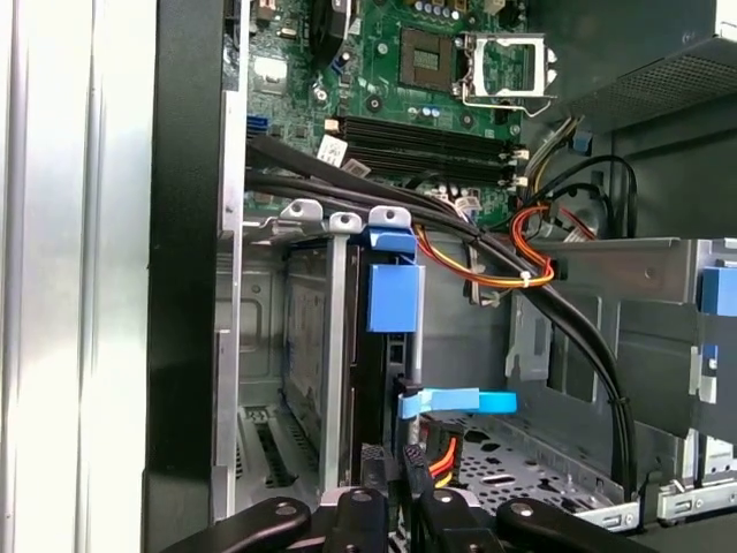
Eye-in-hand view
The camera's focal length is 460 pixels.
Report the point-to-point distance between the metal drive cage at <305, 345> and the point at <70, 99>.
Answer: About 0.206 m
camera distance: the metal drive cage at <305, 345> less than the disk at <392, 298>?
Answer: No
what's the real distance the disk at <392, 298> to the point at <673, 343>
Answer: About 0.167 m
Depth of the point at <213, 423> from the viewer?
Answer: About 0.142 m
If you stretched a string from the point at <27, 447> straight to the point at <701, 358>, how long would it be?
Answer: About 0.382 m
